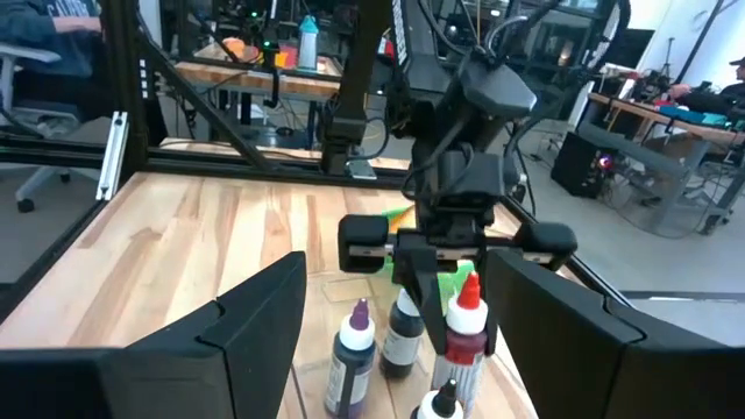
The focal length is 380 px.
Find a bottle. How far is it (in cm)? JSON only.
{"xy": [353, 355], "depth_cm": 29.5}
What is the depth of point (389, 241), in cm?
31.0
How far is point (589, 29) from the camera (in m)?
4.566
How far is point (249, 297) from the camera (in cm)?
7.6
